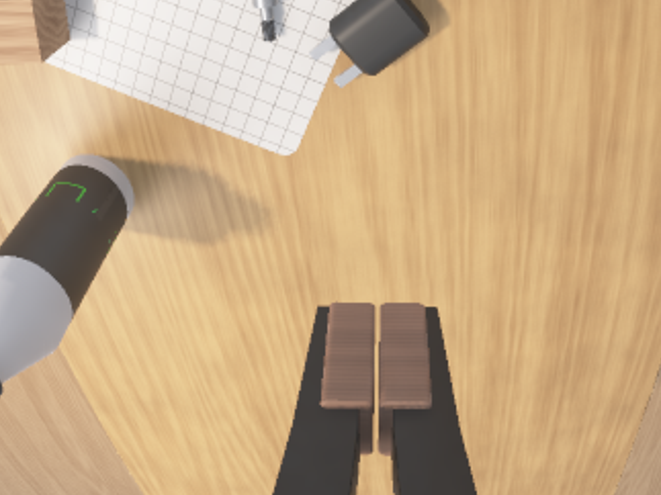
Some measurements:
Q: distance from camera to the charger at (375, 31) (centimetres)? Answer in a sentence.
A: The camera is 33.1 cm from the charger at (375, 31).
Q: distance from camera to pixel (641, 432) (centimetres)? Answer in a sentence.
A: The camera is 157.0 cm from pixel (641, 432).
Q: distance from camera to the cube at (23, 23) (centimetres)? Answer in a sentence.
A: The camera is 32.8 cm from the cube at (23, 23).
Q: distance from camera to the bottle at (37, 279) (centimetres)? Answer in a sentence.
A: The camera is 33.1 cm from the bottle at (37, 279).
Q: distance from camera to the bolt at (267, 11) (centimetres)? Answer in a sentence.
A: The camera is 34.3 cm from the bolt at (267, 11).
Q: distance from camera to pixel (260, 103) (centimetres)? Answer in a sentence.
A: The camera is 39.1 cm from pixel (260, 103).
